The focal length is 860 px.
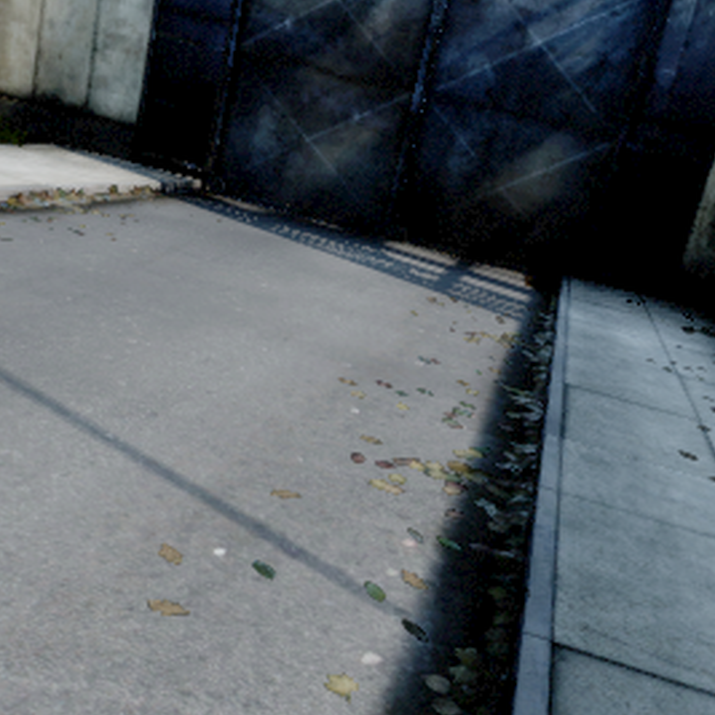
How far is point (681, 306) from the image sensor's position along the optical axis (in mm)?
15745

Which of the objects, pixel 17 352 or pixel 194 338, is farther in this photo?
pixel 194 338

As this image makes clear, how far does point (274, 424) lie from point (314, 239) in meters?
8.99

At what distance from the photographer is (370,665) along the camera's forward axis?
3.79 meters

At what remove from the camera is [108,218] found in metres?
12.6

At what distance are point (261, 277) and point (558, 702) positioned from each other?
818 centimetres

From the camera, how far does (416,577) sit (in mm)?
4605

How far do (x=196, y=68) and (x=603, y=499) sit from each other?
46.5ft

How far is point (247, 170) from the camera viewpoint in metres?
17.5

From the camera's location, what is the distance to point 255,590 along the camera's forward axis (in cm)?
417

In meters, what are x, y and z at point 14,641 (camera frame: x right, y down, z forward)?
(-1.36, 1.13, 3.48)

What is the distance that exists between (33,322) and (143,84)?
11.6 meters

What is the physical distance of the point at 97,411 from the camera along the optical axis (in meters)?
5.83

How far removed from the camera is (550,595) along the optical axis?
4305 millimetres

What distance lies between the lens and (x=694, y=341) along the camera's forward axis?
12441 mm

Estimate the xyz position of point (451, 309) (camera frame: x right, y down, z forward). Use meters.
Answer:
(1.31, -0.67, 11.75)

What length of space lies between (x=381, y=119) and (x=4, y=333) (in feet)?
36.7

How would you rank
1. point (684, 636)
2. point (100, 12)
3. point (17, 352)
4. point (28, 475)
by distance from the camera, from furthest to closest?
point (100, 12) → point (17, 352) → point (28, 475) → point (684, 636)

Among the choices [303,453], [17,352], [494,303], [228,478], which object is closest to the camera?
[228,478]

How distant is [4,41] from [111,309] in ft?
41.6

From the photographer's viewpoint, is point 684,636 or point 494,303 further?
point 494,303

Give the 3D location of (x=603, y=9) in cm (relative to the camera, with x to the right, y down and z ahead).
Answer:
(446, -628, 1523)

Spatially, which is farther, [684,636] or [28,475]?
[28,475]
